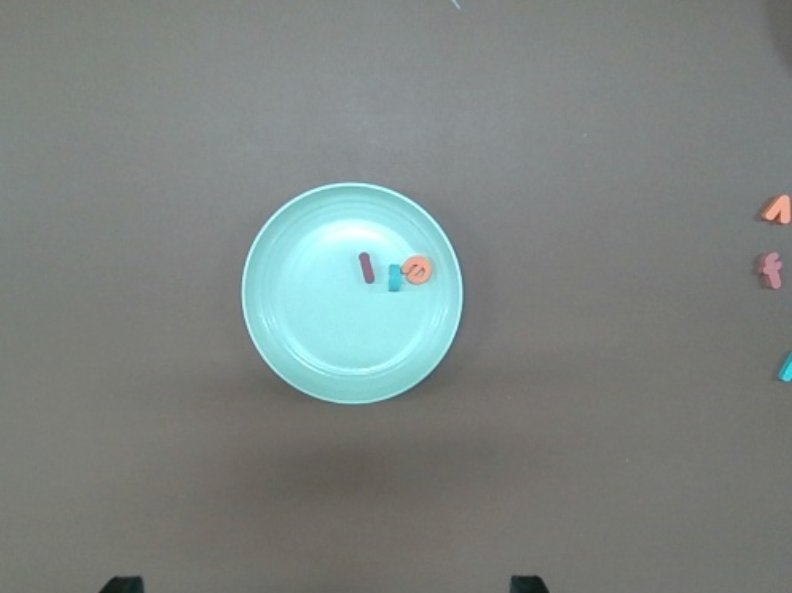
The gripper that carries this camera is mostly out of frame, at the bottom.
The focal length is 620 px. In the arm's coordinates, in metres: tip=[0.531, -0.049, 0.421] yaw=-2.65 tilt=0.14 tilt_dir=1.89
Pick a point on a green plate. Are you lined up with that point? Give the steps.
Green plate: at (354, 341)
Spot straight below the gripper: (368, 322)
Gap right in the image ≈ -0.013 m
Gap up in the image ≈ -0.018 m
Image right, in the arm's axes = (cos(yaw), sin(yaw)) = (cos(-2.65), sin(-2.65)) = (-0.882, -0.472)
Image up, in the arm's axes = (-sin(yaw), cos(yaw)) = (0.472, -0.882)
Move = gap right × image right + gap up × image up = -0.013 × (-0.882, -0.472) + (-0.018) × (0.472, -0.882) = (0.003, 0.022) m
New position = tip + move = (0.531, -0.049) + (0.003, 0.022) = (0.534, -0.027) m
Length of the move = √(0.003² + 0.022²) = 0.022 m
Lined up (within 0.02 m)? 0.022 ≥ 0.02, so no
